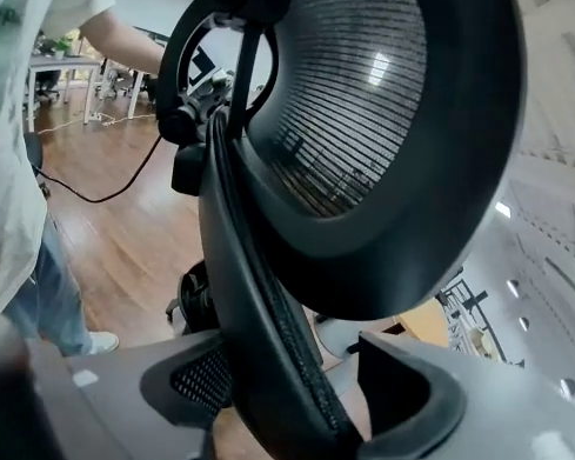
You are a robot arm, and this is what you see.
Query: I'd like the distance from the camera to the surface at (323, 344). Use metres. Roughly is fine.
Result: 1.3 m
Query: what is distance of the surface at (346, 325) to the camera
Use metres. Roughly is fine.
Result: 1.5 m
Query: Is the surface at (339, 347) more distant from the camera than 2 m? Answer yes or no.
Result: no
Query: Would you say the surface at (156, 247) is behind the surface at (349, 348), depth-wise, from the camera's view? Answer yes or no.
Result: no
